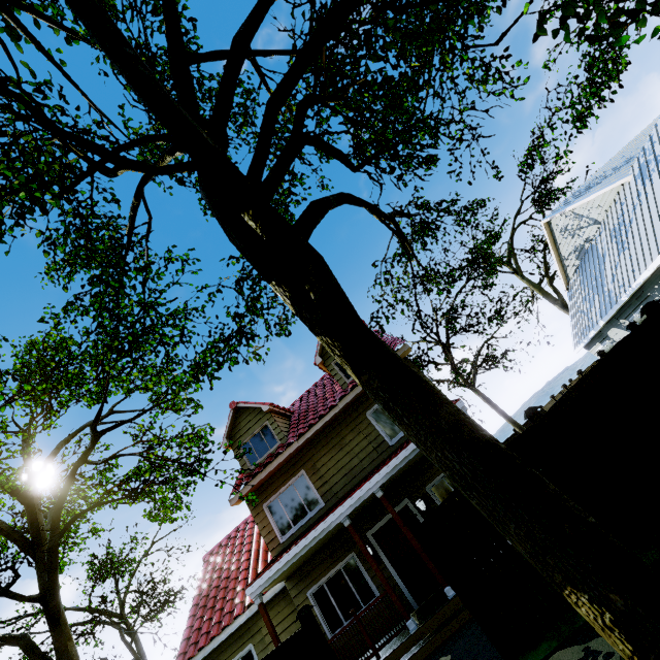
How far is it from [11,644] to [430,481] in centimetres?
1459

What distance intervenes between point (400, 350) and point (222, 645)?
1206 cm

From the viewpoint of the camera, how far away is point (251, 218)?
11.6 feet

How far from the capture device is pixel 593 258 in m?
18.6

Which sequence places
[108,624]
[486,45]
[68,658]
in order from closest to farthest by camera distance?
[486,45] < [68,658] < [108,624]

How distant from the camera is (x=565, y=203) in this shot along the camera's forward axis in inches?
756

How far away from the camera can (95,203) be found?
7.92 metres

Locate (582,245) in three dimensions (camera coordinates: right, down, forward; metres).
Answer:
(14.99, -5.00, 19.62)

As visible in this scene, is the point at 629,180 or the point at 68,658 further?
the point at 629,180

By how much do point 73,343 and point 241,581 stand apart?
1197 cm

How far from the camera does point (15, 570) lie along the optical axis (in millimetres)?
10062

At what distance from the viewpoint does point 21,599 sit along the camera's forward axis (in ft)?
35.6

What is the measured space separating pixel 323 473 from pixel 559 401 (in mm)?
8151

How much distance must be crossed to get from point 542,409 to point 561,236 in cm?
1189

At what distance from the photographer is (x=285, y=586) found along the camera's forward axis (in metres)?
11.4

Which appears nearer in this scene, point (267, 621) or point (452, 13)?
point (452, 13)

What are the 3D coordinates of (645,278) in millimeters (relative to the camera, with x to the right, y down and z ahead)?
(12829, -2079, 13438)

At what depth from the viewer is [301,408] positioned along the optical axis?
14.5m

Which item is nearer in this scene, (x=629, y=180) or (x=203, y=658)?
(x=203, y=658)

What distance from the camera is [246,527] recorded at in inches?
598

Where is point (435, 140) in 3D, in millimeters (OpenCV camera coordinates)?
(4184, -7491, 13062)

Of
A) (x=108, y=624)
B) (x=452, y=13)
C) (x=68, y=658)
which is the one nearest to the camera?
(x=452, y=13)

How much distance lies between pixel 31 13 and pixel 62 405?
13930 millimetres
